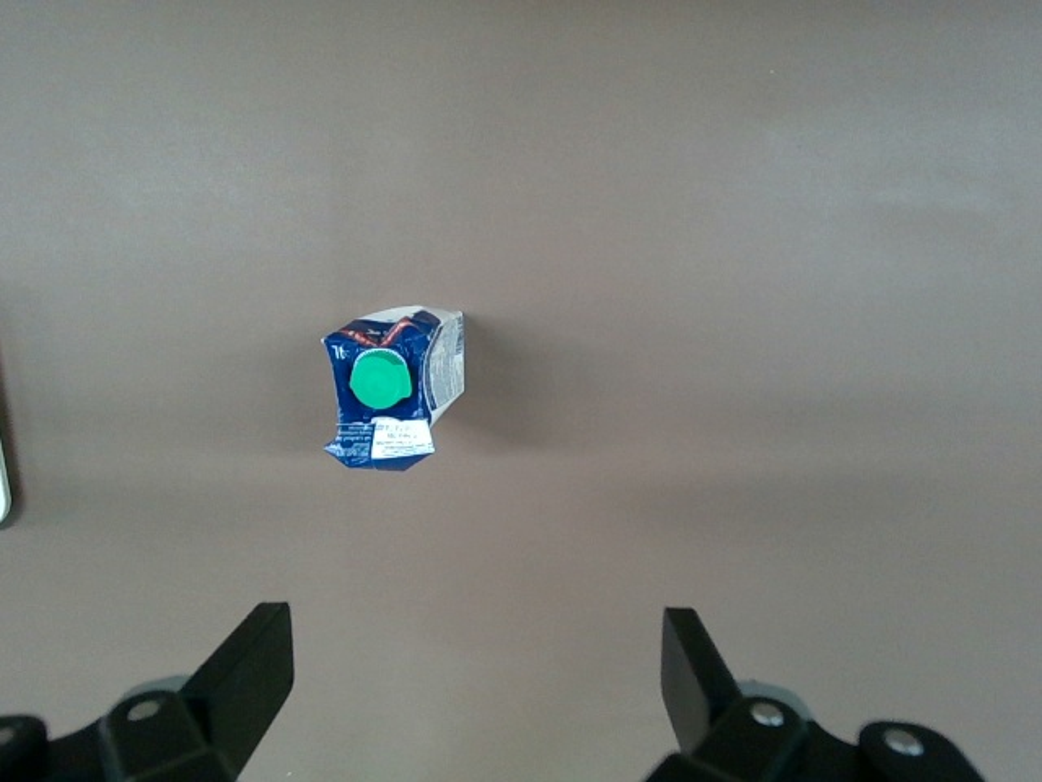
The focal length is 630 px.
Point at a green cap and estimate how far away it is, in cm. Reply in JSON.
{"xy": [381, 382], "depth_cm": 34.9}
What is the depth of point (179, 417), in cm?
54.9
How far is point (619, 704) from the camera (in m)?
0.61
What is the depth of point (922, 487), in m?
0.57
